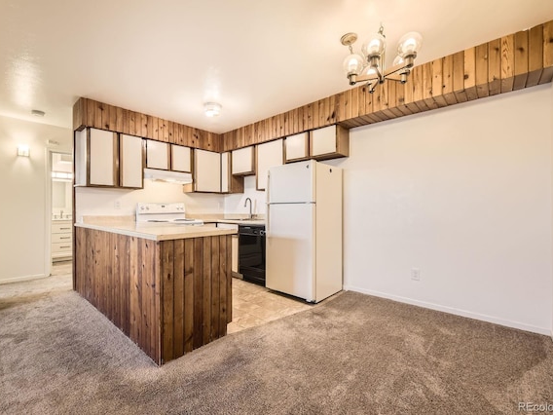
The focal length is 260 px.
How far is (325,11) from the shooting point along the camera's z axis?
1.80 m

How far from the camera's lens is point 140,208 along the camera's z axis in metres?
3.82

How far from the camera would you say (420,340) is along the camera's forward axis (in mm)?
2114

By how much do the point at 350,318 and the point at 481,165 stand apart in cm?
189

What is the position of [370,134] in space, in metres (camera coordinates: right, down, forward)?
(1.14, -0.88, 3.23)

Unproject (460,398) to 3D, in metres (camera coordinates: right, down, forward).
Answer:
(1.00, 1.05, 1.47)

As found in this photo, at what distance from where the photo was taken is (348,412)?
53.6 inches

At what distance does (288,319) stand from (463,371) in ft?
4.37

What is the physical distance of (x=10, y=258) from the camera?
12.0 ft

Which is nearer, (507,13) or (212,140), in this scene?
(507,13)

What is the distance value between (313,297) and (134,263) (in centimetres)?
183

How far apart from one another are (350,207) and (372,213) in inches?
11.2

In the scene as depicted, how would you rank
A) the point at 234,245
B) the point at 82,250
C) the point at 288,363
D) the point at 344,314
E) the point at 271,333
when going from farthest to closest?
1. the point at 234,245
2. the point at 82,250
3. the point at 344,314
4. the point at 271,333
5. the point at 288,363

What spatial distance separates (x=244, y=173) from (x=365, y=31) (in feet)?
9.07

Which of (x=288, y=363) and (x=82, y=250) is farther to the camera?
(x=82, y=250)

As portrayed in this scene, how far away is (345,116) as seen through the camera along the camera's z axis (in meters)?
3.04

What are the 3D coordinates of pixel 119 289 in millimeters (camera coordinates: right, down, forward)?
(-1363, 711, 2243)

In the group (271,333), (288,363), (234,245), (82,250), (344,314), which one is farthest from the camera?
(234,245)

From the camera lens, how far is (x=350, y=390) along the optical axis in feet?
5.01

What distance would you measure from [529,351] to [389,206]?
1.62 m

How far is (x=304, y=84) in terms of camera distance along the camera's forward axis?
9.40ft

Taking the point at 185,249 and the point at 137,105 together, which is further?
the point at 137,105

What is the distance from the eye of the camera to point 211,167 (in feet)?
14.7
